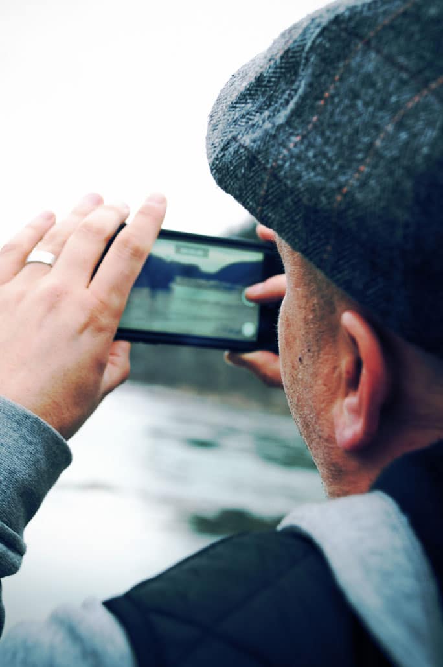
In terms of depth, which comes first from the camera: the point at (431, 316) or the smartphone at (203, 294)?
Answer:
point at (431, 316)
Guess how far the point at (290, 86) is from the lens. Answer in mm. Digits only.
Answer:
529
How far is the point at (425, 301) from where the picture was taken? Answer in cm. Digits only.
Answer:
49.8
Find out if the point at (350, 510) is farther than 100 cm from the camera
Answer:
no
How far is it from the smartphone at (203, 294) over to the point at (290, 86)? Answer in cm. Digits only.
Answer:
26.1
